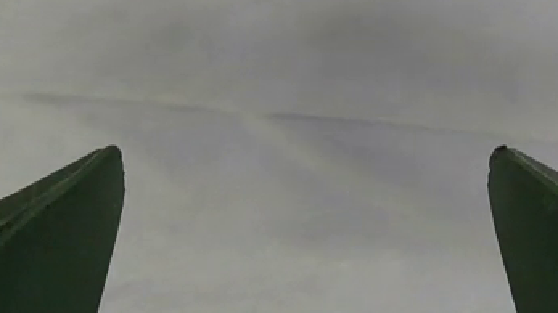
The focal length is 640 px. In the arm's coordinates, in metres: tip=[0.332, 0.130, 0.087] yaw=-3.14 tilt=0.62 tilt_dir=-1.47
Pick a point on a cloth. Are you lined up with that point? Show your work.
Cloth: at (306, 5)
Going straight down, the gripper lands at: (321, 83)
Error right in the picture: about -0.005 m
Error up in the picture: about 0.027 m
Picture right, in the arm's axes = (cos(yaw), sin(yaw)) = (cos(-3.14), sin(-3.14)) = (-1.000, -0.002)
Picture up, in the arm's axes = (-sin(yaw), cos(yaw)) = (0.002, -1.000)
Move = error right * picture right + error up * picture up = -0.005 * (-1.000, -0.002) + 0.027 * (0.002, -1.000) = (0.005, -0.027) m
Goal = tip + move = (0.332, 0.130) + (0.005, -0.027) = (0.337, 0.103) m
Distance to move = sqrt(0.005^2 + (-0.027)^2) = 0.027 m
Lined up (within 0.02 m)? 0.027 >= 0.02, so no
